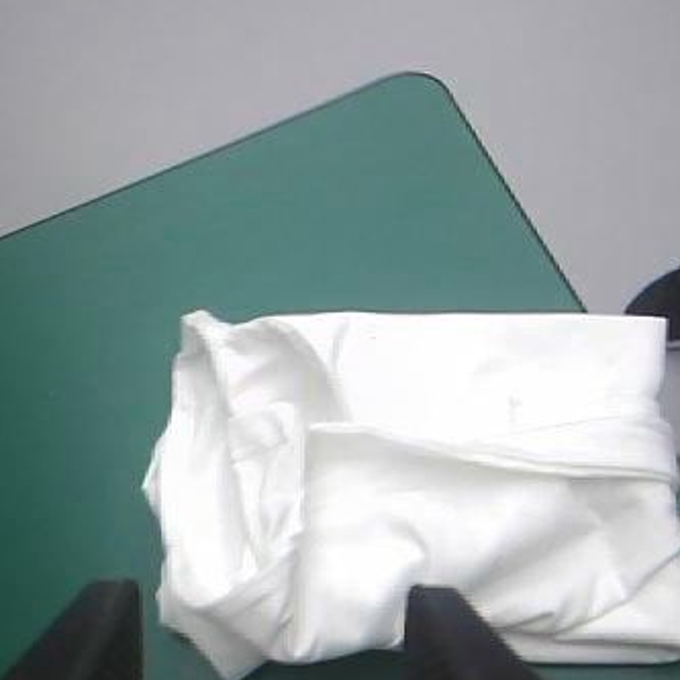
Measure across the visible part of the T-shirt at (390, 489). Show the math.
True size ≈ 26.0 cm
Endpoints: (150, 501), (678, 476)
Size in pixels = sqrt((678 - 150)^2 + (501 - 476)^2) = 529 px
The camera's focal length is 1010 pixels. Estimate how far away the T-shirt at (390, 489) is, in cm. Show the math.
Distance from the camera = focal length * true size / size in pixels = 1010 * 26.0 / 529 = 49.6 cm
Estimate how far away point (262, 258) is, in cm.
62.4
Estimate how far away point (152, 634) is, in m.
0.521
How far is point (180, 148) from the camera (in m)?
1.653
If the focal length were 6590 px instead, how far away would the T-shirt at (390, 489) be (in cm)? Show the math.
Distance from the camera = focal length * true size / size in pixels = 6590 * 26.0 / 529 = 323.9 cm
